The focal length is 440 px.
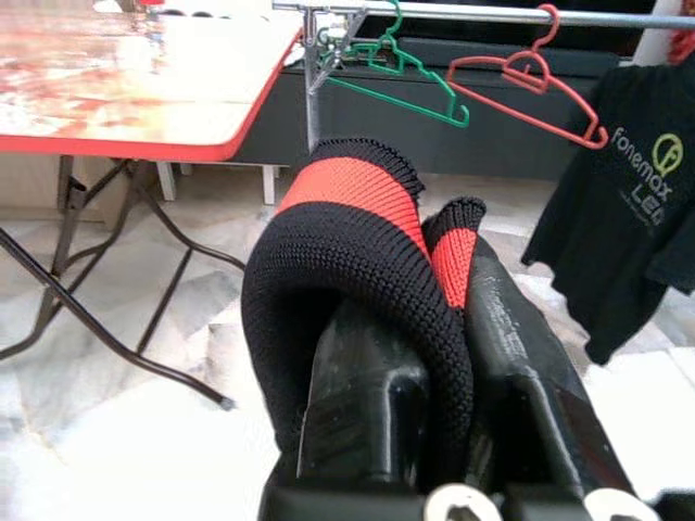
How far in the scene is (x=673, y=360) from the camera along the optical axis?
4.717 feet

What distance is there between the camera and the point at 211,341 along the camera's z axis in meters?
1.23

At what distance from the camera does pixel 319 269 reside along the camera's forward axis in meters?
0.06

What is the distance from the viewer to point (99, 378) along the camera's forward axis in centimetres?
107.4

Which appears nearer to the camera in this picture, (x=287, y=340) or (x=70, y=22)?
(x=287, y=340)

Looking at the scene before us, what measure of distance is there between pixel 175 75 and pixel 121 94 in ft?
0.44

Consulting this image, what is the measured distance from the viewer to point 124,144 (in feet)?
1.47

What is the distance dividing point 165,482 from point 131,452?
107 mm

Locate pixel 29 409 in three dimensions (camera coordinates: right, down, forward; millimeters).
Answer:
(-713, 347, 984)

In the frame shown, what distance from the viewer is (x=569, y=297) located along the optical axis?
3.798 ft

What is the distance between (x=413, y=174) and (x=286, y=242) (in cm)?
2.9

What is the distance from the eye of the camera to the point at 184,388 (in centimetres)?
108.5

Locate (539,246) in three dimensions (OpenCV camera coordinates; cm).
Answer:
(55.9, -2.5, 127.2)

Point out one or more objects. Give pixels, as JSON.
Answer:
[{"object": "red band", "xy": [358, 195]}]

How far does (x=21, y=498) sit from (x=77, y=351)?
37.2 cm

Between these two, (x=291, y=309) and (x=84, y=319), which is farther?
(x=84, y=319)

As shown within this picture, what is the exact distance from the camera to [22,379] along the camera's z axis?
1.04 metres

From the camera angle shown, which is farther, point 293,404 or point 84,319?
point 84,319
